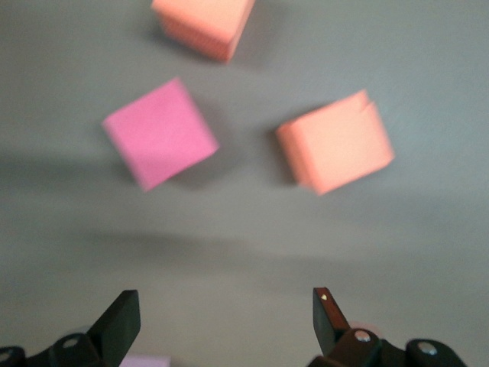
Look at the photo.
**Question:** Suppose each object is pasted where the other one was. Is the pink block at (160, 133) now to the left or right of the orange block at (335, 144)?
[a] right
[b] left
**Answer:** a

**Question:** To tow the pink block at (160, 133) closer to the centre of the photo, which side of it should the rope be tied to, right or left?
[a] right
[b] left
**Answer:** a

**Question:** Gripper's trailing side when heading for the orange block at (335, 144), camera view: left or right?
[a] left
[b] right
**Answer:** a

